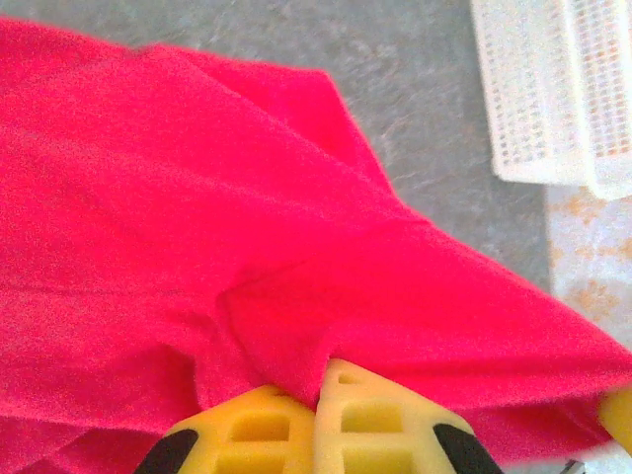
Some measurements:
Of the spot at [190, 207] and the spot at [566, 253], the camera is closer to the spot at [190, 207].
Between the spot at [475, 171] and the spot at [241, 158], the more distant from the lens is the spot at [475, 171].
Comparing how far the spot at [368, 113] and the spot at [615, 212] are from the camera, the farther is the spot at [615, 212].
The camera sees the spot at [617, 295] at a depth of 55 cm.
In the real scene, the spot at [368, 113] and the spot at [475, 171] are separated by 18 cm, point to point.
The direct distance between the spot at [617, 295] and the spot at [241, 158] works out to 61 cm.
